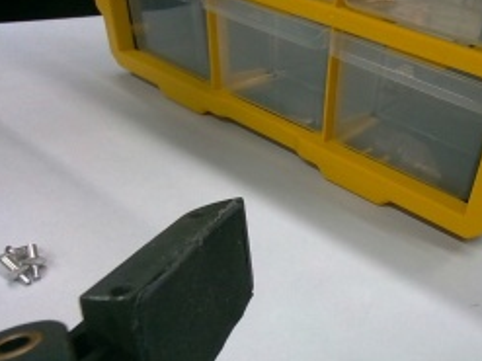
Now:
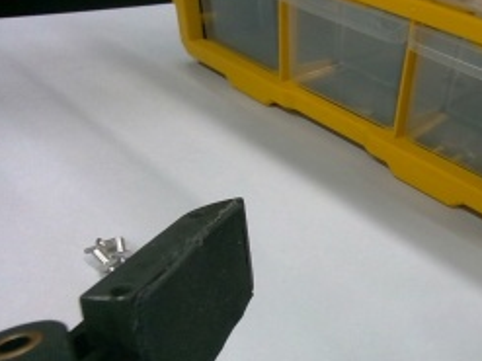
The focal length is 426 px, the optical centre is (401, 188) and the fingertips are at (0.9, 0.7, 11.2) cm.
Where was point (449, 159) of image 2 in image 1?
[377, 159]
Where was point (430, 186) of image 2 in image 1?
[358, 186]
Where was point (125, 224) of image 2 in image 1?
[39, 232]
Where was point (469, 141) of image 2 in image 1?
[398, 143]
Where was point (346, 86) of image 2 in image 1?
[281, 94]
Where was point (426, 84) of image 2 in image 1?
[354, 90]
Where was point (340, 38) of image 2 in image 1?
[273, 48]
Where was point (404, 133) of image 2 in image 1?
[333, 136]
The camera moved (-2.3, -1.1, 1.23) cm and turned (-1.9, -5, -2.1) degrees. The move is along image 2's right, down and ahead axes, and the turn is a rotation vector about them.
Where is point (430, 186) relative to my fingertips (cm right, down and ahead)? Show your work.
In image 1: (358, 186)
Lens distortion: small
Corrected for the turn = (358, 186) rotated by (1.9, 5, 2.1) degrees = (396, 171)
Parallax in x = 396 - 430 = -34 px
Pixels from centre = 396 - 401 = -5 px
Depth = (focal length × move right - pixels from centre × move ahead) / parallax = (426 × (-2.3) - (-5) × 1.23) / (-34) = (-979.8 - (-6.15)) / (-34) = -973.65 / (-34) = 28.6 cm
Right of the camera = (x - centre x) × depth / focal length = (430 - 401) × 28.6 / 426 = 1.9 cm
Down from the camera = (y - centre y) × depth / focal length = (186 - 188) × 28.6 / 426 = -0.1 cm
Offset = (right, down, depth) - fingertips = (1.9, -0.1, 28.6) - (0.9, 0.7, 11.2) = (1.0, -0.8, 17.4) cm
Is that point where the fingertips would close? no
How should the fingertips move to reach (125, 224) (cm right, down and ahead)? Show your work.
In image 1: (39, 232)
Lens distortion: small
Corrected for the turn = (39, 232) rotated by (1.9, 5, 2.1) degrees = (98, 204)
Parallax in x = 98 - 125 = -27 px
Pixels from centre = 98 - 401 = -303 px
Depth = (focal length × move right - pixels from centre × move ahead) / parallax = (426 × (-2.3) - (-303) × 1.23) / (-27) = (-979.8 - (-372.69)) / (-27) = -607.11 / (-27) = 22.5 cm
Right of the camera = (x - centre x) × depth / focal length = (125 - 401) × 22.5 / 426 = -14.6 cm
Down from the camera = (y - centre y) × depth / focal length = (224 - 188) × 22.5 / 426 = 1.9 cm
Offset = (right, down, depth) - fingertips = (-14.6, 1.9, 22.5) - (0.9, 0.7, 11.2) = (-15.5, 1.2, 11.3) cm
Is that point where the fingertips would close? no
